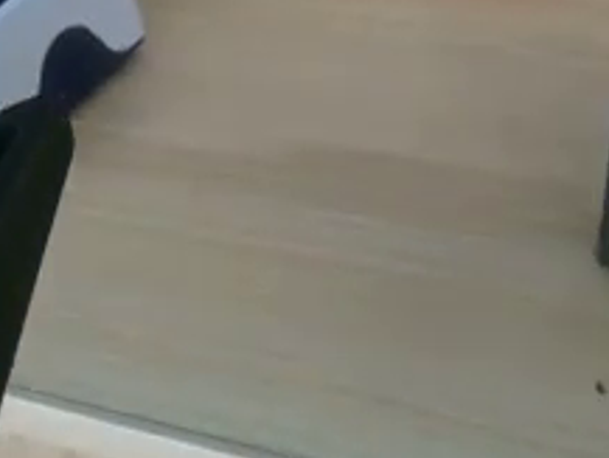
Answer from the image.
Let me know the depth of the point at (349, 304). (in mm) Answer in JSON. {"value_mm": 299}
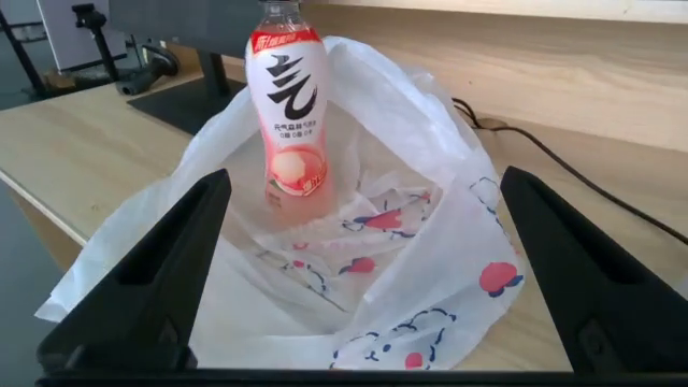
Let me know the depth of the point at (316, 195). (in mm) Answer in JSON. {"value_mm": 330}
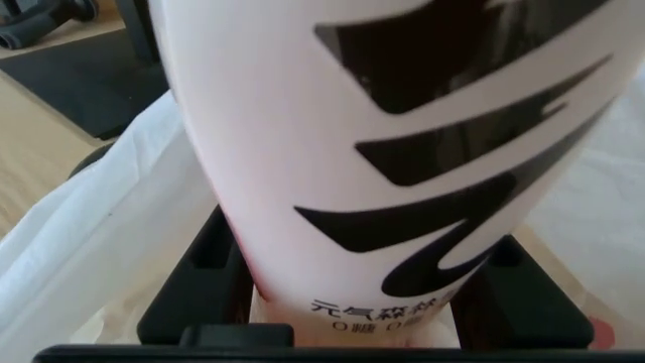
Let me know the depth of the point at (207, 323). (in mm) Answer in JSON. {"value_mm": 67}
